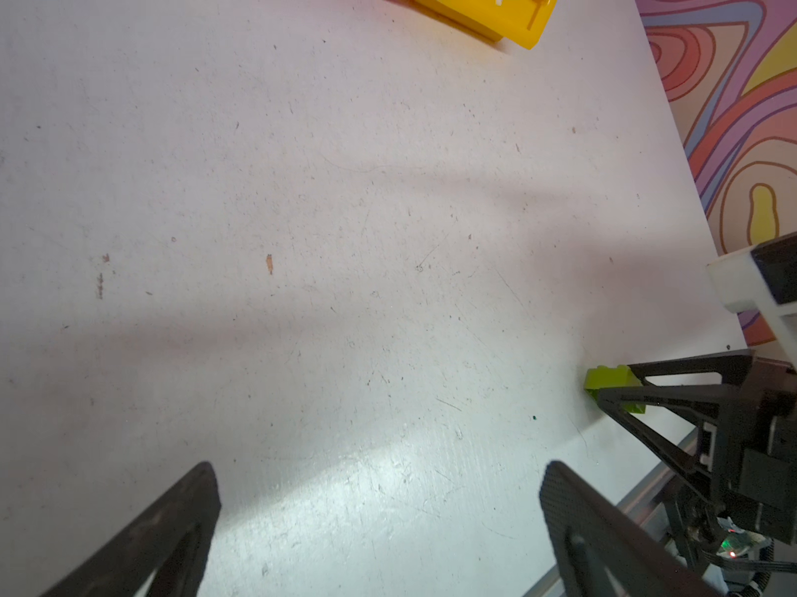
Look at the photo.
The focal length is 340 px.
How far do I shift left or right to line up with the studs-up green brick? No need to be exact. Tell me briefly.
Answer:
Best guess: 19 centimeters to the right.
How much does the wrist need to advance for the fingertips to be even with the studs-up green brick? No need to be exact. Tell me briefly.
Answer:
Approximately 15 centimeters.
